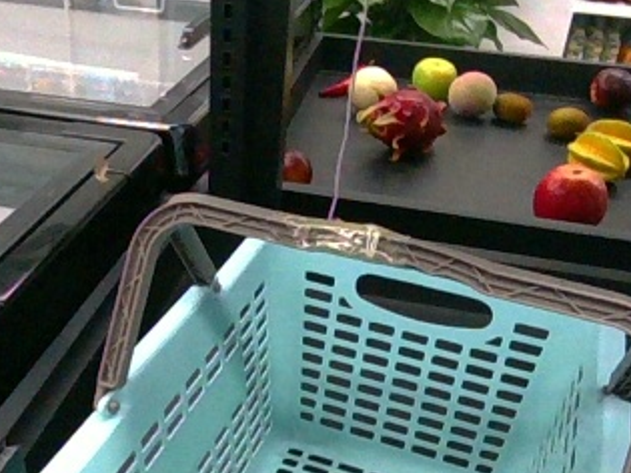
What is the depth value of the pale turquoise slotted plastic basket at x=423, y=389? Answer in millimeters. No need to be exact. 662
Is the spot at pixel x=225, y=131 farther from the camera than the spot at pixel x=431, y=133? Nope.
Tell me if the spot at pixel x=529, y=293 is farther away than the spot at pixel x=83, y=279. Nope.
